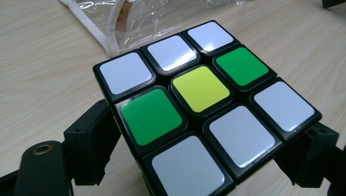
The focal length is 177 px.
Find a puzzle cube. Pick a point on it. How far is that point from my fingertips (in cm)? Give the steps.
Where the fingertips would meet: pixel (189, 108), depth ≈ 11.2 cm
Puzzle cube: pixel (204, 110), depth ≈ 6.4 cm
Forward = object depth − fingertip depth = 6.4 − 11.2 = -4.8 cm
Right of the fingertips ≈ 0.1 cm
Down from the fingertips ≈ -0.2 cm
Distance = √(forward² + right² + down²) = √((-4.8)² + 0.1² + (-0.2)²) = 4.8 cm
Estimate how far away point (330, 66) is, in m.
0.201
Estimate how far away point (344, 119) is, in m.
0.159
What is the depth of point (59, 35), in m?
0.201
